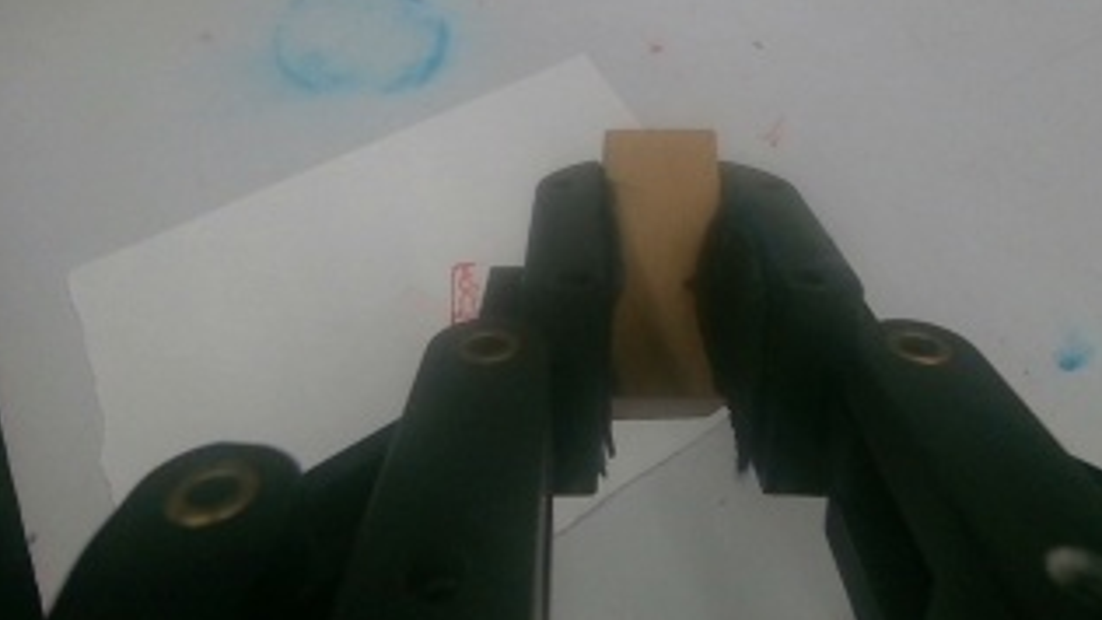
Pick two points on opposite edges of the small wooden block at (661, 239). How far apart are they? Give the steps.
Physical size ≈ 3.8 cm
Edges: (661, 131), (661, 418)
Size in the image = 418 - 131 = 287 px
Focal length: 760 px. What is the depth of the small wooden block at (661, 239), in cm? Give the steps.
Depth = focal length · physical size / size in the image = 760 · 3.8 / 287 = 10.1 cm
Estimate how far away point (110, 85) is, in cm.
20.0
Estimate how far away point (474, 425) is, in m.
0.062
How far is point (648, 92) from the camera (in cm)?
21.9
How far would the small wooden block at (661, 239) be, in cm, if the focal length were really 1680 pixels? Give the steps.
Depth = focal length · physical size / size in the image = 1680 · 3.8 / 287 = 22.2 cm
